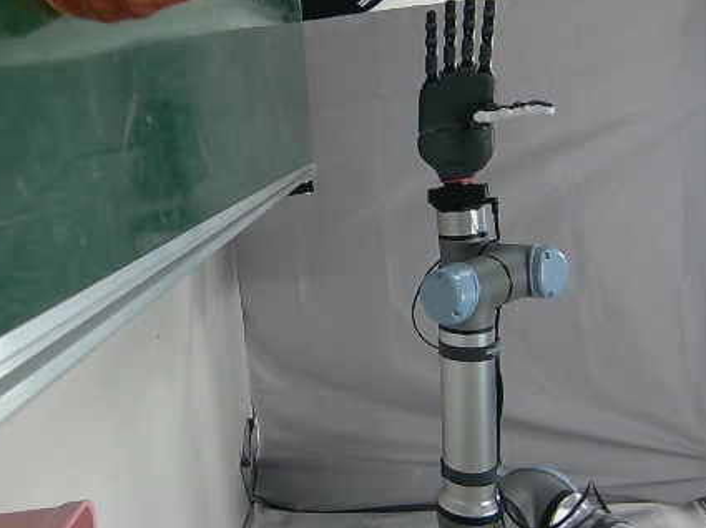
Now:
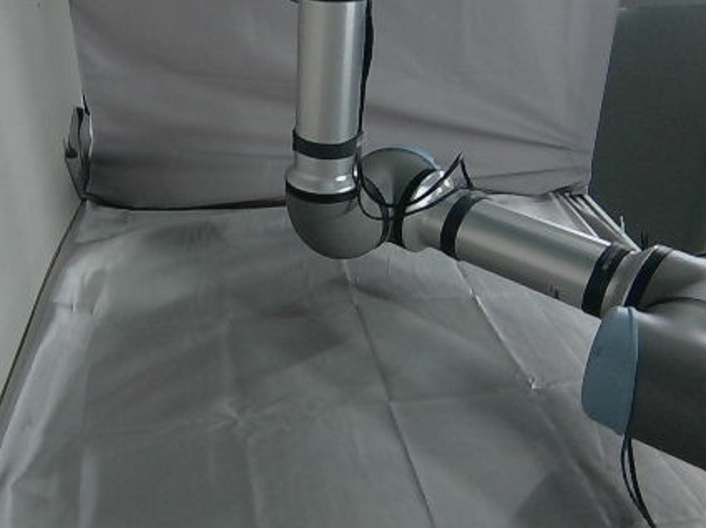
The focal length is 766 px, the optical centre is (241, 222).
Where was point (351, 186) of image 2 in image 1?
[495, 510]
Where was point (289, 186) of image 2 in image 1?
[440, 507]
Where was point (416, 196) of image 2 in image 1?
[555, 520]
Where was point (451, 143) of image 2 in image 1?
[586, 453]
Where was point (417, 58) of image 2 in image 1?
[546, 376]
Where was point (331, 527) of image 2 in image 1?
out of view
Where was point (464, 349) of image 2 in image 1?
out of view
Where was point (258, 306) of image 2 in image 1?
out of view
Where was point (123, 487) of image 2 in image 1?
out of view
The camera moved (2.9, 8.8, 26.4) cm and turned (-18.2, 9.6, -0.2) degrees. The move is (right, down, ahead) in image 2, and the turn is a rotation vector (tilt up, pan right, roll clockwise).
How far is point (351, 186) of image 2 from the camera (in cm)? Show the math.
Match in image 1: (495, 510)
Lens distortion: small
Corrected for the turn = (495, 510) rotated by (18.2, -9.6, 0.2) degrees = (346, 249)
Parallax in y = 249 − 186 = 63 px
Pixels from centre = 249 − 222 = 27 px
Depth = (focal length × move down − pixels from centre × move ahead) ÷ parallax = (766 × 8.8 − 27 × 26.4) ÷ 63 = (6740.8 − 712.8) ÷ 63 = 6028 ÷ 63 = 95.7 cm
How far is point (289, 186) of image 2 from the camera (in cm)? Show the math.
Match in image 1: (440, 507)
Lens distortion: small
Corrected for the turn = (440, 507) rotated by (18.2, -9.6, 0.2) degrees = (298, 247)
Parallax in y = 247 − 186 = 61 px
Pixels from centre = 247 − 222 = 25 px
Depth = (focal length × move down − pixels from centre × move ahead) ÷ parallax = (766 × 8.8 − 25 × 26.4) ÷ 61 = (6740.8 − 660) ÷ 61 = 6080.8 ÷ 61 = 99.7 cm
